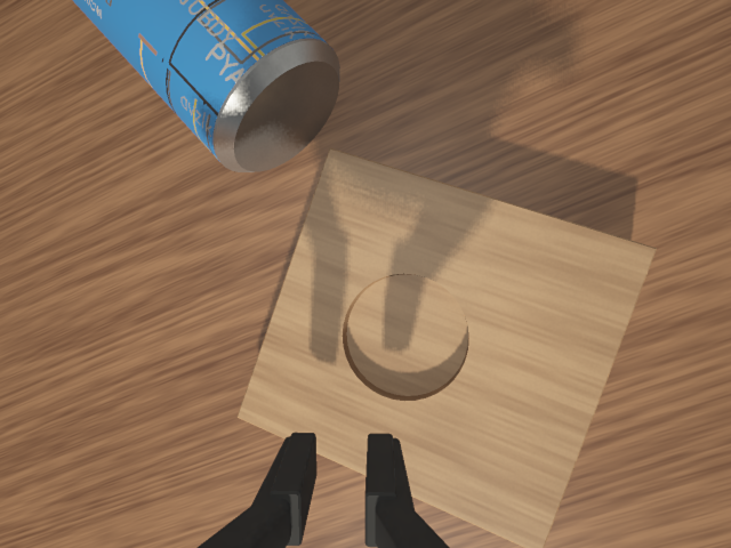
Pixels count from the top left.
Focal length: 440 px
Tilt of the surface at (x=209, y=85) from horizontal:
20 deg
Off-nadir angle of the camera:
11 deg
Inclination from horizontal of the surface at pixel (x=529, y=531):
0 deg
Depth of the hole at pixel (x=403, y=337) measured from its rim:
0.3 inches
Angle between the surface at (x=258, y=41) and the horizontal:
20 deg
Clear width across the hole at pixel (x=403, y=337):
1.6 inches
